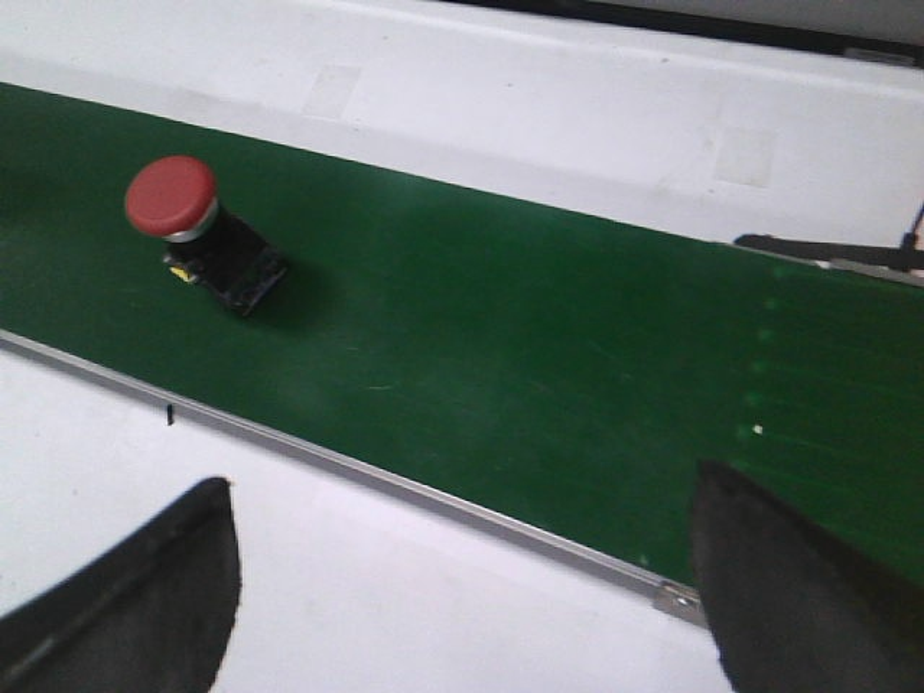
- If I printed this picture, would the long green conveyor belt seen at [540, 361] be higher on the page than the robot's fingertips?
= yes
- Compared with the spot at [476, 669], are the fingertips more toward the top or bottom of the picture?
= top
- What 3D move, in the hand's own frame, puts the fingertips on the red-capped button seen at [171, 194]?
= 118 mm to the left, then 22 mm up, then 194 mm forward
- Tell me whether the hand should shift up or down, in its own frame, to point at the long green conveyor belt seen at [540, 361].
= down
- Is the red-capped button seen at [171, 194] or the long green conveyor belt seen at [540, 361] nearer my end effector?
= long green conveyor belt
